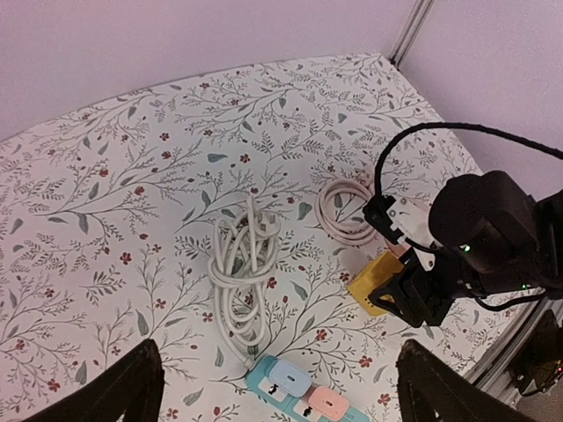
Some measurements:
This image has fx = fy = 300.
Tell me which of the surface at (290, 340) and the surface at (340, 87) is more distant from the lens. the surface at (340, 87)
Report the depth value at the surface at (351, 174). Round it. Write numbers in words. forty-nine centimetres
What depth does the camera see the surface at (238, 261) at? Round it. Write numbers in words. thirty-nine centimetres
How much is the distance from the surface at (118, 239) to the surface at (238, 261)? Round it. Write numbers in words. seventeen centimetres
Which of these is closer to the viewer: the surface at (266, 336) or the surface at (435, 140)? the surface at (266, 336)
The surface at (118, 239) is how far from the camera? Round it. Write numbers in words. thirty-seven centimetres
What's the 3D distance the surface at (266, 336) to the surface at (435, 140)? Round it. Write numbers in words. fifty-three centimetres
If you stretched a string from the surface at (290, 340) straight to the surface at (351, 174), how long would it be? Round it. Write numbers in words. twenty-nine centimetres
